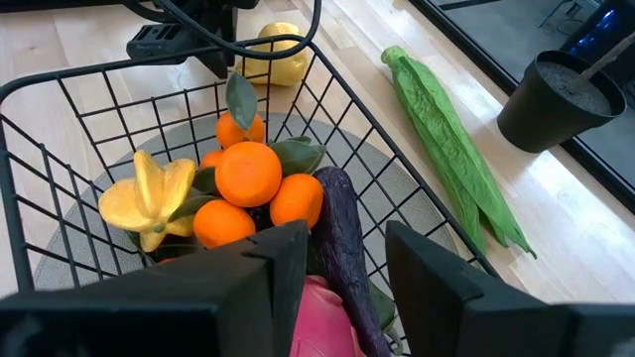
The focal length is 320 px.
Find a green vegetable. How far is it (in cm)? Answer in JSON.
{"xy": [463, 173], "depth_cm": 35.4}
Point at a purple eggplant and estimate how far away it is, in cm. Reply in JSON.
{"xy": [335, 232], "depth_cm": 22.9}
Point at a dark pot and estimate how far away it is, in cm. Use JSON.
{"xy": [541, 119], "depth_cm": 42.0}
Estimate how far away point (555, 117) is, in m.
0.41
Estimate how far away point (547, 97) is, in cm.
39.8
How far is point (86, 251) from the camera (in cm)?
26.4
